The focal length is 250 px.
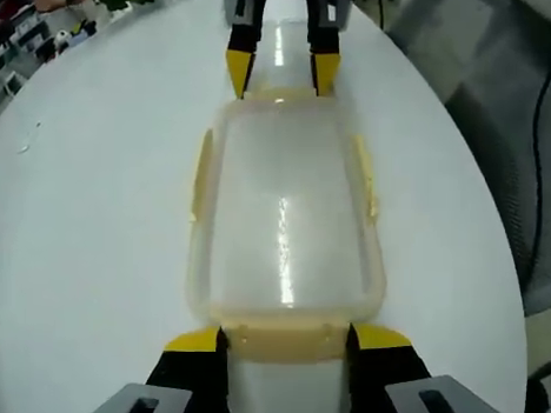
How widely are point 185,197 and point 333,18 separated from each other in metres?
0.179

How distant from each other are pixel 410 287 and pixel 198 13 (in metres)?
0.606

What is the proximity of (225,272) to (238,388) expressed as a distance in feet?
0.224

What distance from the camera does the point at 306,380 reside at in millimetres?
108

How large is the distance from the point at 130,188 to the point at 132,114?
10.6 cm

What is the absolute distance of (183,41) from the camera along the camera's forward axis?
31.8cm

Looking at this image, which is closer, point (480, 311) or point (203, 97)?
point (480, 311)

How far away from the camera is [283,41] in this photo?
0.929ft

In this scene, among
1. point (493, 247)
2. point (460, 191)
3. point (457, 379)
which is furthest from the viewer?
point (460, 191)

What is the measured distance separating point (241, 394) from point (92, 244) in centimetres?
15.0

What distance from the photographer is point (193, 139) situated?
7.69 inches

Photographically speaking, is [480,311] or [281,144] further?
[281,144]

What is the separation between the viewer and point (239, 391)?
0.348 feet

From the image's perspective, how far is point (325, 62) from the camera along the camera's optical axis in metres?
0.176

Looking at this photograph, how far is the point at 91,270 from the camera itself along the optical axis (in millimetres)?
143

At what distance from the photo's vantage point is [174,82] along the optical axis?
0.812ft

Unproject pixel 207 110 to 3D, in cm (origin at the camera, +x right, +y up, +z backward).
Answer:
(-6.3, 8.9, -21.4)

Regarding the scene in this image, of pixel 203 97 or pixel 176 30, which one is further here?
pixel 176 30

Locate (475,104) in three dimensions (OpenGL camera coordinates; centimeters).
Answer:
(23.5, 12.4, -20.7)

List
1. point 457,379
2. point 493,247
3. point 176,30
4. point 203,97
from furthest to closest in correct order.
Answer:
point 176,30, point 203,97, point 493,247, point 457,379

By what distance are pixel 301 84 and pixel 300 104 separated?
3.9 centimetres

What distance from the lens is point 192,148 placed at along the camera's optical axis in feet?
0.623

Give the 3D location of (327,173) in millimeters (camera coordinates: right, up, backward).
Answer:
(36, 23, -168)
